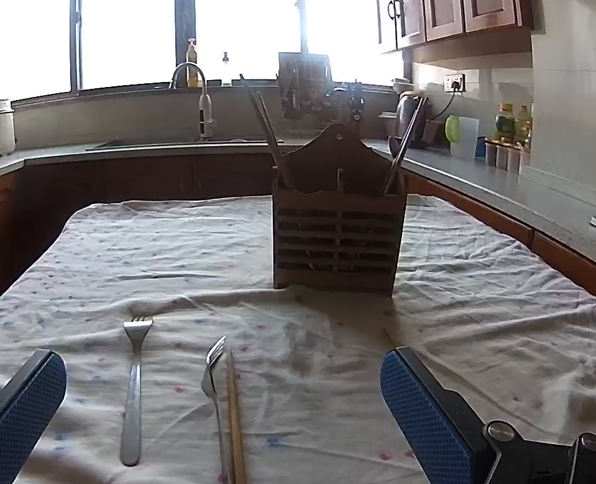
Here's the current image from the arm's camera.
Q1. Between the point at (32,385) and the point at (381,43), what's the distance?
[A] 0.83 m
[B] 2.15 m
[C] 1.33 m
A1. B

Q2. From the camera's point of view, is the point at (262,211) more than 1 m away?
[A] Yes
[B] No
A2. B

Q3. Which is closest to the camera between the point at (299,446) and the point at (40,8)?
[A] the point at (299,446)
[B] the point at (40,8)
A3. A

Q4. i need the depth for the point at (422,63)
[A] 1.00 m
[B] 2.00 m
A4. B

